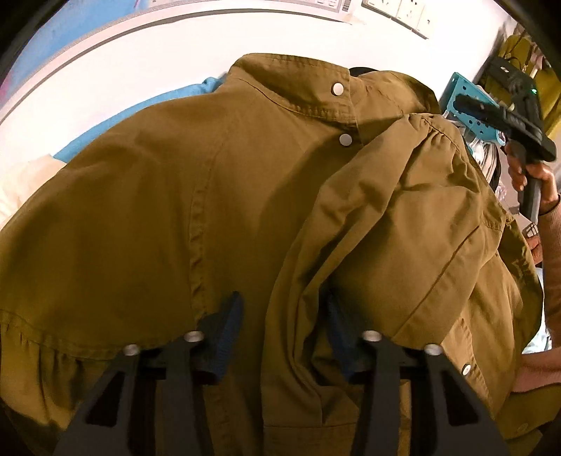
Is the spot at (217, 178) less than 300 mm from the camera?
yes
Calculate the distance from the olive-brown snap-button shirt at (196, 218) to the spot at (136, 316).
73 mm
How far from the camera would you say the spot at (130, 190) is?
It's 115 mm away.
